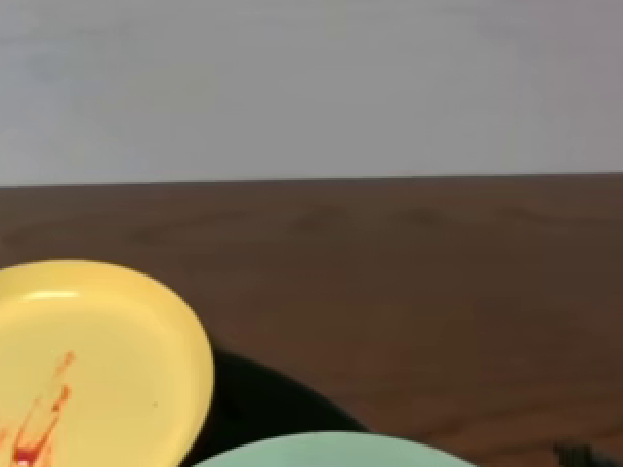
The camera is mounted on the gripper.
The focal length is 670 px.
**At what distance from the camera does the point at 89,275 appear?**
Roughly 37.5 cm.

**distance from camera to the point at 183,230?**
53.7 cm from the camera.

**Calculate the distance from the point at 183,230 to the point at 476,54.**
About 28.1 cm.

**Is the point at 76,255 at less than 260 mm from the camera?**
No.

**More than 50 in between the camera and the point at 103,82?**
No.

